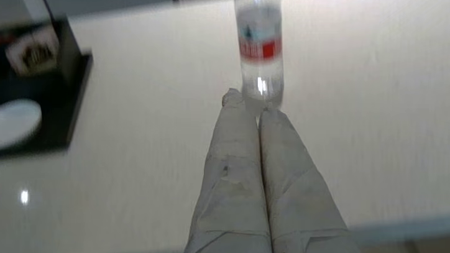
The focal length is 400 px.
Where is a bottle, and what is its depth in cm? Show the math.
Location: (260, 33)
Edges: (236, 25), (280, 23)
Span in pixels = sqrt((280 - 236)^2 + (25 - 23)^2) = 44 px
Real span: about 5.9 cm
Distance = focal length * real span / span in pixels = 400 * 5.9 / 44 = 53.6 cm
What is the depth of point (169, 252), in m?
0.443
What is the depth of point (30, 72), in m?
0.615
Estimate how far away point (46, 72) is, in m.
0.613
